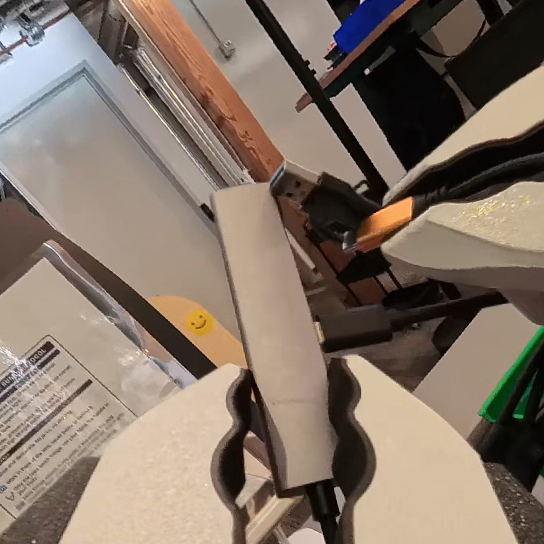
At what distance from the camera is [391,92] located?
2.81m

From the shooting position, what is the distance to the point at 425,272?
0.16 meters

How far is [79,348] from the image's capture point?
46.9 centimetres

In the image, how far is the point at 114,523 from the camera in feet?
0.24

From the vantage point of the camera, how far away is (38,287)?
48.3 cm

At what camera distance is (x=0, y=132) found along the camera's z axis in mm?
3963

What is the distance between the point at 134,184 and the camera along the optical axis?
169.65 inches

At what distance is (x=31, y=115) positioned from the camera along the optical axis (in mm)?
4087

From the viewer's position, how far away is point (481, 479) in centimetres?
8.2
